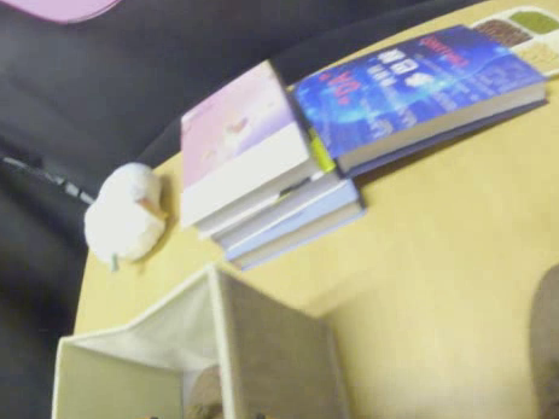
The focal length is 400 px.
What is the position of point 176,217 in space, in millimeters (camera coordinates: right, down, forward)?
(-159, 13, 602)

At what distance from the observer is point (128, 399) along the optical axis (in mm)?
300

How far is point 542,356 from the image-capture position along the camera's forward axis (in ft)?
0.756

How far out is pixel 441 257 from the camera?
0.329 metres

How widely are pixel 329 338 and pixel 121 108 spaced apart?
2.232ft

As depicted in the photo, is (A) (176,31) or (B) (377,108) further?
(A) (176,31)

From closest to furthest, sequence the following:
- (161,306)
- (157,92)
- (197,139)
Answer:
(161,306), (197,139), (157,92)

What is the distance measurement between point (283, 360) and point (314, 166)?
20.6 centimetres

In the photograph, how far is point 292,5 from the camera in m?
0.609

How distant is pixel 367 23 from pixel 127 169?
524mm

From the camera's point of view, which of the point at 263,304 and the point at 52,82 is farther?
the point at 52,82

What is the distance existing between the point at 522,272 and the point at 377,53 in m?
0.344

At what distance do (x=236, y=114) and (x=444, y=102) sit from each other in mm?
249

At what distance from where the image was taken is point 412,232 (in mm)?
361

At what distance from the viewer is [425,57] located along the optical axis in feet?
1.367

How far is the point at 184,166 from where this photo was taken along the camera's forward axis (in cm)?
47.4

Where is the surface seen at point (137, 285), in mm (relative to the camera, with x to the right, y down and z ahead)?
(-222, 134, 580)

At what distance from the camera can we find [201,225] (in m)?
0.402

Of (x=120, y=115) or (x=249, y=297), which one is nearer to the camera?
(x=249, y=297)

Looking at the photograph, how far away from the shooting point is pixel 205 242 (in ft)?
1.739

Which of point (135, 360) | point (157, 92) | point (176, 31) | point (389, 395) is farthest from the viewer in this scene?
point (157, 92)

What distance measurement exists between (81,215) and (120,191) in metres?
0.406

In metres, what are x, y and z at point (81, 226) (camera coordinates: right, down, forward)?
(-0.473, 0.034, 0.869)
